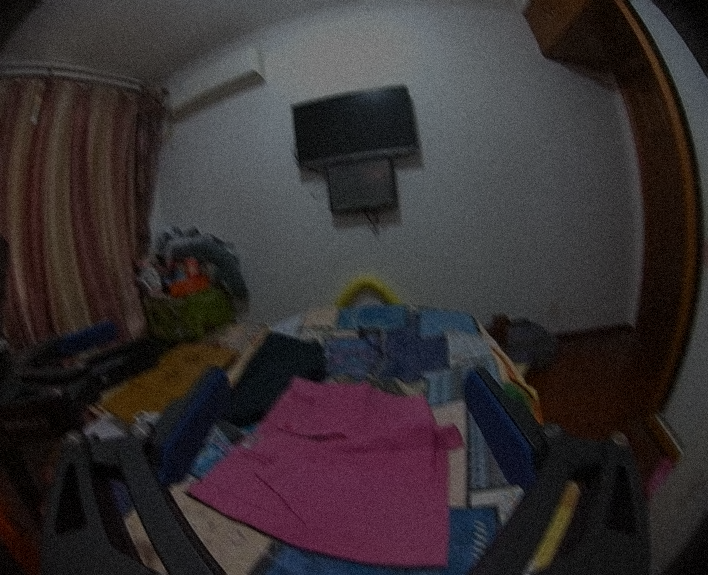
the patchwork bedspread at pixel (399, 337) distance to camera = 0.87 meters
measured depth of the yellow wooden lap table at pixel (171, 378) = 0.80 meters
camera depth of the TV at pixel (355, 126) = 1.47 meters
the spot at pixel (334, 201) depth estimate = 1.60 meters
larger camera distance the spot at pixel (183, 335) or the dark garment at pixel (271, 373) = the spot at pixel (183, 335)
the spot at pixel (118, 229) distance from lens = 1.48 meters
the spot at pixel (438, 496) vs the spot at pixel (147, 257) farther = the spot at pixel (147, 257)
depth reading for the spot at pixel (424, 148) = 1.49 meters
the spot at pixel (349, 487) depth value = 0.31 meters
